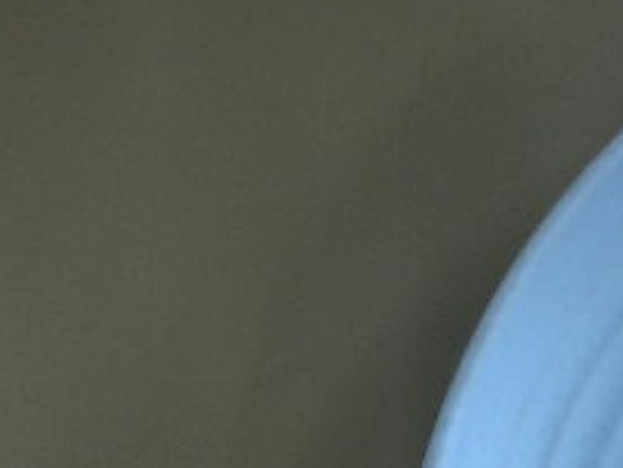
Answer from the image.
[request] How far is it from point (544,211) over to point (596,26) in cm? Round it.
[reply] 3 cm
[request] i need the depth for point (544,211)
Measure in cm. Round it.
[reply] 18 cm
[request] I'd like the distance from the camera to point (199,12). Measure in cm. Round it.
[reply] 19 cm
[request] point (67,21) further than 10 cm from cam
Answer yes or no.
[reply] yes
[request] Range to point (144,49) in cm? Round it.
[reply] 19 cm
